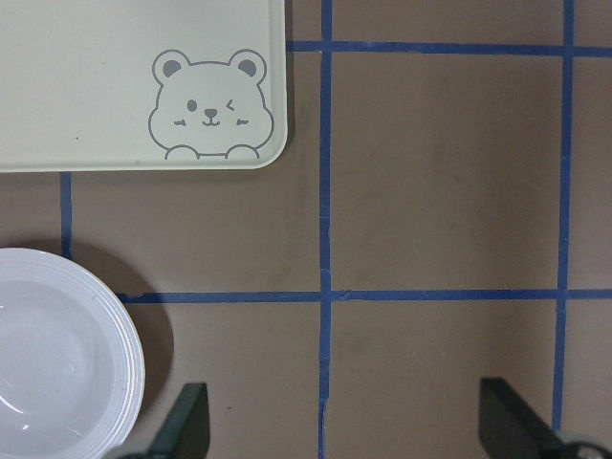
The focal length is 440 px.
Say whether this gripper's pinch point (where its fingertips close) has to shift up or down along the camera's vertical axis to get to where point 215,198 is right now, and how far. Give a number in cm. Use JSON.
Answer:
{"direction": "up", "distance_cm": 8.7}

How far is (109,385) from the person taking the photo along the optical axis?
40.4 centimetres

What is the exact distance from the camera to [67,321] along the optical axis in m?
0.410

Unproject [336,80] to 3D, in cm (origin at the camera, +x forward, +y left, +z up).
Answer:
(42.0, -2.3, 13.8)

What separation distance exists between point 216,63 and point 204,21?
4.0 cm

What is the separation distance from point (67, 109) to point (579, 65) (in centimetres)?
49.1

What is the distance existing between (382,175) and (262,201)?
11.8cm

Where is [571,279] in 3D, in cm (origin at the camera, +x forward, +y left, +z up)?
(44.2, -26.0, -5.3)

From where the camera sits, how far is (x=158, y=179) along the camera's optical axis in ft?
1.365

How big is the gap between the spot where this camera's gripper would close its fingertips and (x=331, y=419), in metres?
0.307

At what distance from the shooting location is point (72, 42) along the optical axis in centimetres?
40.4

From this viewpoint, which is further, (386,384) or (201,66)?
(386,384)

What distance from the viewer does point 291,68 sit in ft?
1.367

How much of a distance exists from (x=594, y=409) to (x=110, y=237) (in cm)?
51.3

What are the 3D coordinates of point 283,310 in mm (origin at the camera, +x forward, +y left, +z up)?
(429, 28, -81)

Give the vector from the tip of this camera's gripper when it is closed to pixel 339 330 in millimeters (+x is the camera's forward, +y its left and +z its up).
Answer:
(273, -17, -42)

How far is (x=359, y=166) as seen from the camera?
42.5 cm

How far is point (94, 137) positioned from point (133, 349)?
0.198m

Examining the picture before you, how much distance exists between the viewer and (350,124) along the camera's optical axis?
1.387 feet

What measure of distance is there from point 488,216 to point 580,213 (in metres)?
0.095

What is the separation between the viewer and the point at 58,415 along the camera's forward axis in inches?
16.40

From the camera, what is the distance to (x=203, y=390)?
0.462 ft

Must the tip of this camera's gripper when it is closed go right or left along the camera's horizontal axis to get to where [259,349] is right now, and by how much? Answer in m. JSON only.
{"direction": "left", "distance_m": 0.062}
